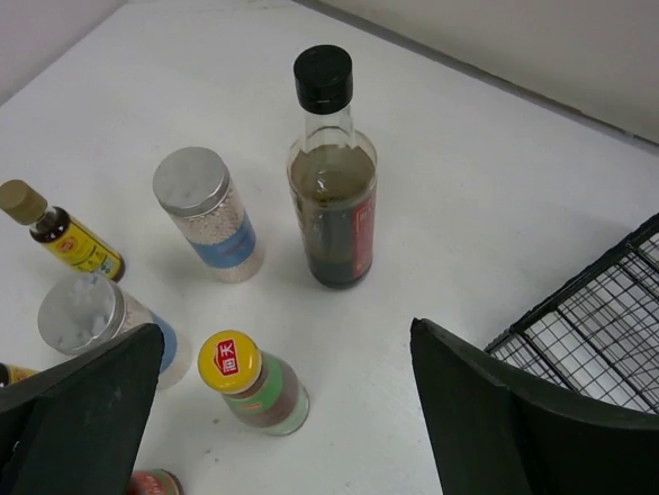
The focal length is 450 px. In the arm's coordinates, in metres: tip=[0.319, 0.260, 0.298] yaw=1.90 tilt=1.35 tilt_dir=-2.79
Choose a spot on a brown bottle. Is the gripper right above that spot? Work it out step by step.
Brown bottle: pixel (55, 230)
Where the gripper would land: (330, 437)
Offset right in the picture ~ -0.223 m
Offset up in the picture ~ 0.158 m
Picture right, in the arm's axes = (cos(yaw), sin(yaw)) = (cos(1.90), sin(1.90)) = (-0.323, 0.946)
Picture up, in the arm's axes = (-sin(yaw), cos(yaw)) = (-0.946, -0.323)
Move = offset right * picture right + offset up * picture up = -0.223 * (-0.323, 0.946) + 0.158 * (-0.946, -0.323) = (-0.077, -0.262) m
Target = tip + move = (0.319, 0.260) + (-0.077, -0.262) = (0.242, -0.002) m
Length of the move = sqrt((-0.077)**2 + (-0.262)**2) = 0.273 m
Lined up (within 0.02 m)? 0.273 >= 0.02, so no
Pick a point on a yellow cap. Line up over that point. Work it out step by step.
Yellow cap: pixel (229, 359)
Where the gripper would land: (330, 437)
Offset right in the picture ~ -0.042 m
Offset up in the picture ~ 0.016 m
Picture right, in the arm's axes = (cos(yaw), sin(yaw)) = (cos(1.90), sin(1.90)) = (-0.323, 0.946)
Picture up, in the arm's axes = (-sin(yaw), cos(yaw)) = (-0.946, -0.323)
Move = offset right * picture right + offset up * picture up = -0.042 * (-0.323, 0.946) + 0.016 * (-0.946, -0.323) = (-0.002, -0.045) m
Target = tip + move = (0.319, 0.260) + (-0.002, -0.045) = (0.317, 0.215) m
Length of the move = sqrt((-0.002)**2 + (-0.045)**2) = 0.045 m
Already lined up (within 0.02 m)? 0.045 >= 0.02, so no
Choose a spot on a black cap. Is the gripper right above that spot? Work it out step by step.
Black cap: pixel (323, 68)
Where the gripper would land: (330, 437)
Offset right in the picture ~ 0.016 m
Offset up in the picture ~ 0.150 m
Picture right, in the arm's axes = (cos(yaw), sin(yaw)) = (cos(1.90), sin(1.90)) = (-0.323, 0.946)
Picture up, in the arm's axes = (-sin(yaw), cos(yaw)) = (-0.946, -0.323)
Move = offset right * picture right + offset up * picture up = 0.016 * (-0.323, 0.946) + 0.150 * (-0.946, -0.323) = (-0.147, -0.033) m
Target = tip + move = (0.319, 0.260) + (-0.147, -0.033) = (0.172, 0.227) m
Length of the move = sqrt((-0.147)**2 + (-0.033)**2) = 0.151 m
Lined up (within 0.02 m)? 0.151 >= 0.02, so no
